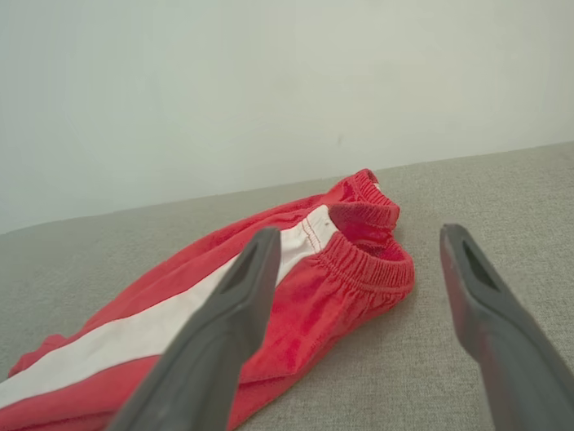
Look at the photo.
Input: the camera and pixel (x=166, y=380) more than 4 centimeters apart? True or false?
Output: true
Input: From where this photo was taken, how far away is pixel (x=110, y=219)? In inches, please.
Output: The depth is 19.5 inches.
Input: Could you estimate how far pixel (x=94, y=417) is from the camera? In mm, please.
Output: Pixel (x=94, y=417) sits about 215 millimeters away.
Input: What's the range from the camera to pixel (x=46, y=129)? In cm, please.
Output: The camera is 77.7 centimeters from pixel (x=46, y=129).
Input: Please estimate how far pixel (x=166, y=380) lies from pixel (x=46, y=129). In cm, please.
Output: About 82.3 centimeters apart.
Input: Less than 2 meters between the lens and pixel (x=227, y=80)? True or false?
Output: true
